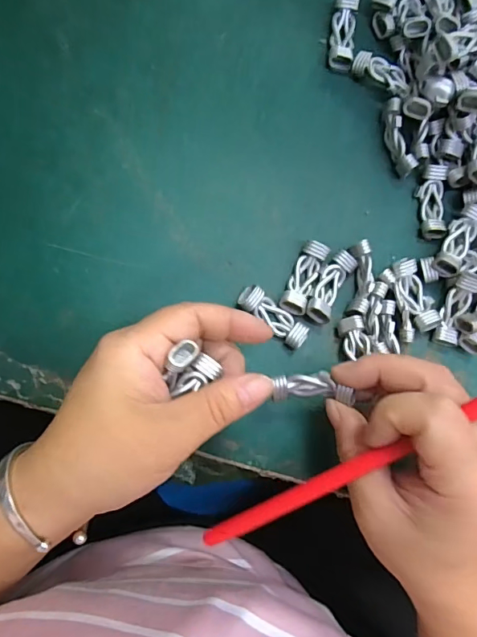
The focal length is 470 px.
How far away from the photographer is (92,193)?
0.274 meters

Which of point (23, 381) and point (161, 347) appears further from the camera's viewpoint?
point (23, 381)

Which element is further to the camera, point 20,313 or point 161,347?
point 20,313

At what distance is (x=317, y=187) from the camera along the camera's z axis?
29.6 centimetres

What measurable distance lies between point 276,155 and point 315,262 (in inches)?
2.84

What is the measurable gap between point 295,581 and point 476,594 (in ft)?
0.563

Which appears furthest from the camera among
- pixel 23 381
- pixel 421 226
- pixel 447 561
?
pixel 421 226

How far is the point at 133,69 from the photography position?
287 millimetres

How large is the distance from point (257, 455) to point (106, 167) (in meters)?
0.190

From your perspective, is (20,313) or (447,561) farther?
(20,313)

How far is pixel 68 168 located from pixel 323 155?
15.4 centimetres

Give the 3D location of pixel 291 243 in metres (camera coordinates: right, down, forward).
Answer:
(0.032, -0.045, 0.287)

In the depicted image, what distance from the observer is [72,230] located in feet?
0.886

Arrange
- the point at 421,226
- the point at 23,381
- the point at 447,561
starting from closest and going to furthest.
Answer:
the point at 447,561
the point at 23,381
the point at 421,226

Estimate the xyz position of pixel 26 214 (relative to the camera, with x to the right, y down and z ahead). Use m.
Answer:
(-0.121, -0.059, 0.267)

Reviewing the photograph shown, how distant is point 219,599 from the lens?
24.0 cm

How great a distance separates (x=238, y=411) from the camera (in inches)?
8.21

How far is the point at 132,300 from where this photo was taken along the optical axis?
27.1 cm

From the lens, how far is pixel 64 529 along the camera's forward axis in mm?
198

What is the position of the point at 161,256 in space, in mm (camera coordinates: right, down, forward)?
(-45, -36, 275)

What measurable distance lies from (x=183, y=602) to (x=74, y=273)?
0.187 meters

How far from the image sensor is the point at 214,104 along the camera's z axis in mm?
293

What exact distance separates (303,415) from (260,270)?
0.298 ft
